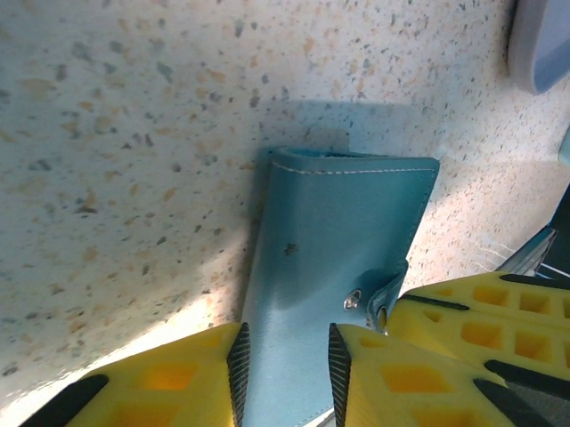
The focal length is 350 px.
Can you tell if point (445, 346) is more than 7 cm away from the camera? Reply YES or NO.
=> YES
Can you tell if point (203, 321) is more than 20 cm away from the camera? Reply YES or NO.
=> NO
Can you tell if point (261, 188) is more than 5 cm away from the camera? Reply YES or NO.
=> YES
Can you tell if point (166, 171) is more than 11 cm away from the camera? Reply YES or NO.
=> NO
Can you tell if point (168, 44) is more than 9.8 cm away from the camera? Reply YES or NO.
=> NO
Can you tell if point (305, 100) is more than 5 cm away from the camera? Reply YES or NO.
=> YES
